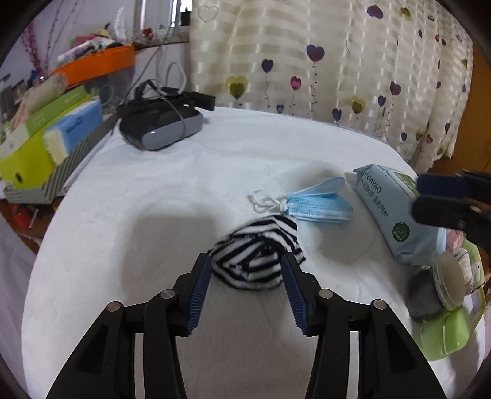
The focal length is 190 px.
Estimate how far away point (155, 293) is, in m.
0.130
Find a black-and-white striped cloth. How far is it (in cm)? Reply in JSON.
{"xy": [244, 259], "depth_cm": 14.3}
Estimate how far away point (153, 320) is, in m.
0.059
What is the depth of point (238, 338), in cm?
11.6
